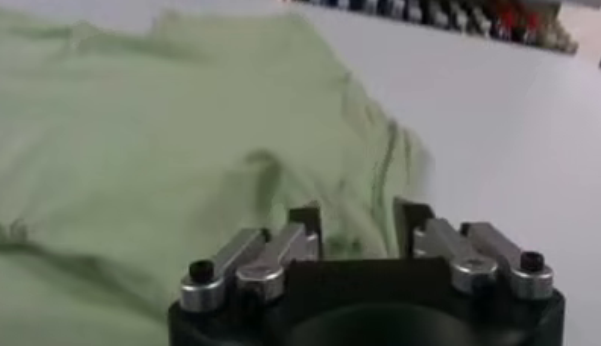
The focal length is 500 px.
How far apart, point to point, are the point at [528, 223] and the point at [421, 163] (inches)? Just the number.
3.6
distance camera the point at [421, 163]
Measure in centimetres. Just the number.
38.1
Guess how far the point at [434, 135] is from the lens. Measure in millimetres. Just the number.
420
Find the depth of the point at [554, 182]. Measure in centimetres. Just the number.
38.1
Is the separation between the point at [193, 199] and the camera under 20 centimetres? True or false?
False.
